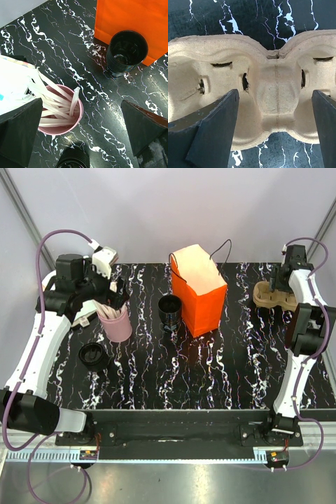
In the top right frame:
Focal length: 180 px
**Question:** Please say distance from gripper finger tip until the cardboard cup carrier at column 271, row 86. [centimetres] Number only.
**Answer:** 0.7

